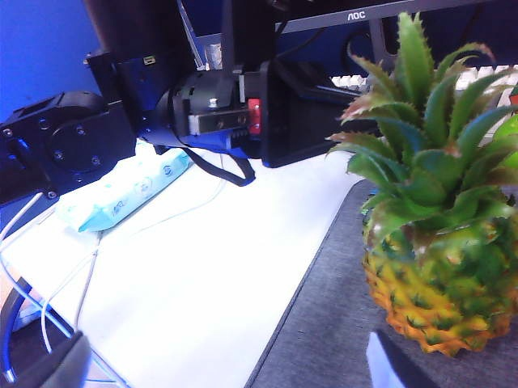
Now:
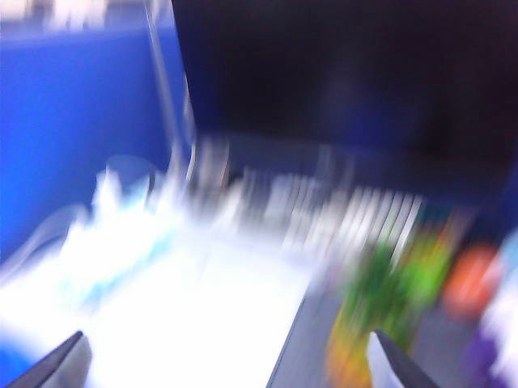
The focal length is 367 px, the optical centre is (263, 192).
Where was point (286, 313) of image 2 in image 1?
[328, 218]
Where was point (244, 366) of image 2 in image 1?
[262, 292]
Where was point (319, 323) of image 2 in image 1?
hidden
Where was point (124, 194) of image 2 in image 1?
hidden
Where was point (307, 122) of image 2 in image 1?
out of view
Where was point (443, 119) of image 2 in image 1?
out of view
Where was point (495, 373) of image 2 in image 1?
out of view
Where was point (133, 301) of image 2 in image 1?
[147, 223]
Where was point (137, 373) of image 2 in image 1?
[134, 307]
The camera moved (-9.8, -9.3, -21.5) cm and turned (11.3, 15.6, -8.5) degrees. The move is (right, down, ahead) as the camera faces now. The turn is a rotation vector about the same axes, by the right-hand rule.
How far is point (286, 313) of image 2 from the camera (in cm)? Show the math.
Match in image 1: (328, 218)
Lens distortion: small
Corrected for the turn = (328, 218) rotated by (-11.3, -15.6, 8.5) degrees = (218, 295)
Shift in x = 218 - 286 = -68 px
Pixels from centre = 218 - 263 = -45 px
Depth = (focal length * move right - pixels from centre * move ahead) / shift = (367 * (-9.8) - (-45) * (-21.5)) / (-68) = (-3596.6 - 967.5) / (-68) = -4564.1 / (-68) = 67.1 cm
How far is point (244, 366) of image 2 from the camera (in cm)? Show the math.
Match in image 1: (262, 292)
Lens distortion: small
Corrected for the turn = (262, 292) rotated by (-11.3, -15.6, 8.5) degrees = (132, 373)
Shift in x = 132 - 244 = -112 px
Pixels from centre = 132 - 263 = -131 px
Depth = (focal length * move right - pixels from centre * move ahead) / shift = (367 * (-9.8) - (-131) * (-21.5)) / (-112) = (-3596.6 - 2816.5) / (-112) = -6413.1 / (-112) = 57.3 cm
